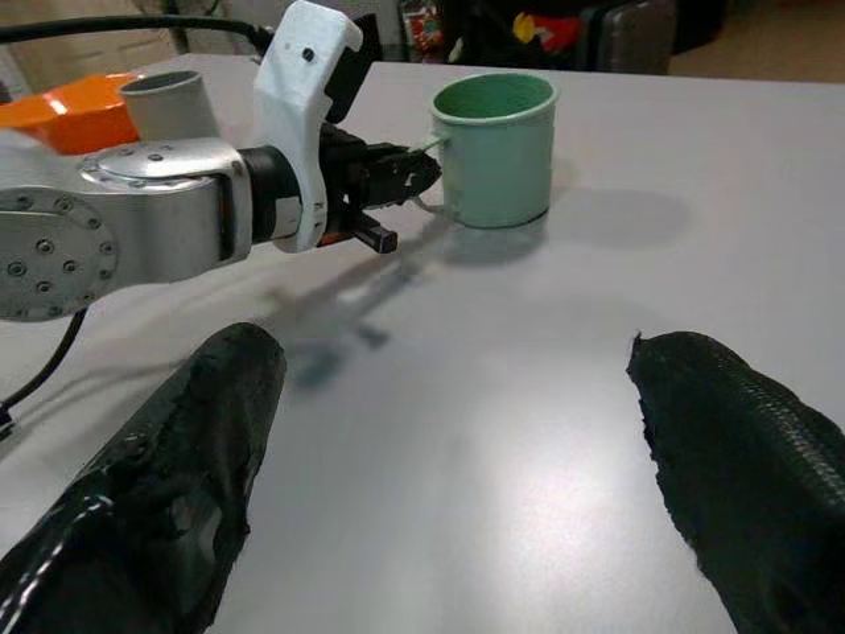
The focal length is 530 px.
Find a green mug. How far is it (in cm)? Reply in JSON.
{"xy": [494, 119], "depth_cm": 31.6}
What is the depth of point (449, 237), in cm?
36.0
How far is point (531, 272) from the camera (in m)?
0.313
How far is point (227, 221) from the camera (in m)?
0.238
